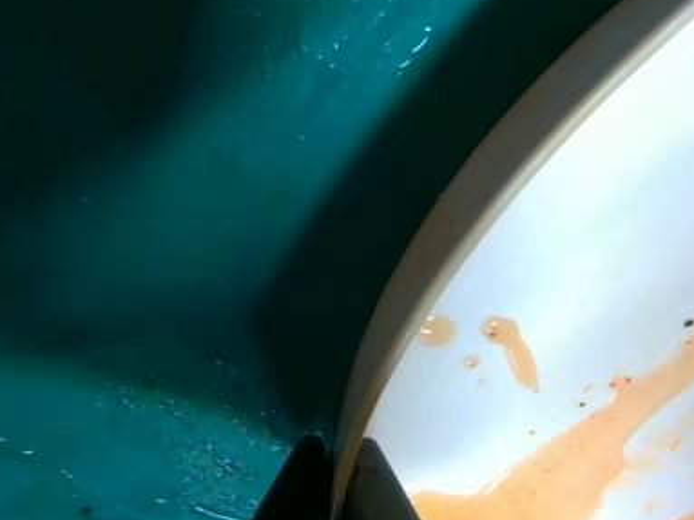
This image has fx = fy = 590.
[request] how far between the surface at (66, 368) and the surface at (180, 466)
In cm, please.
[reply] 2.7 cm
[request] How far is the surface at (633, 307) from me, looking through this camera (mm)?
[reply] 96 mm
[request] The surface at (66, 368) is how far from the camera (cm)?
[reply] 7.8 cm
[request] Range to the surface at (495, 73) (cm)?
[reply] 7.1 cm
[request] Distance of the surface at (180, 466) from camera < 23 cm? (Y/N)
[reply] Y
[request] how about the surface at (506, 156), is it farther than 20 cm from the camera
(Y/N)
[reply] N
